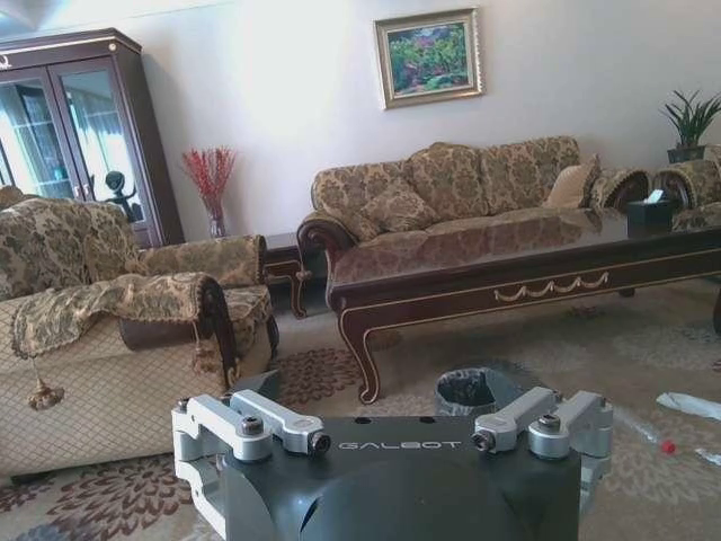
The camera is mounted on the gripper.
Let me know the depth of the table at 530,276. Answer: 1.72 m.
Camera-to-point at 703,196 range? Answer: 2.48 m.
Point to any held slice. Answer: I can't find the held slice in this picture.
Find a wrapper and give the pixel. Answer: 690,404
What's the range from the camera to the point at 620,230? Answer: 1.86 m.
